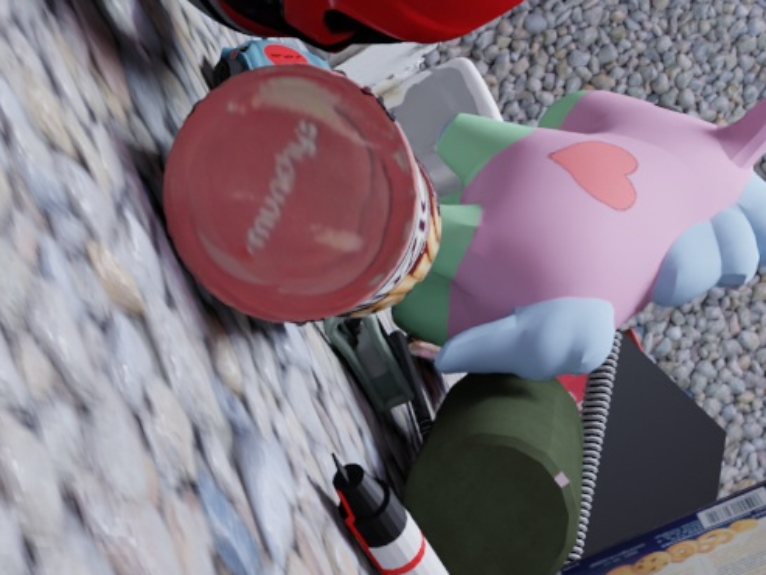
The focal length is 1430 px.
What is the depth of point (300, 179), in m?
0.416
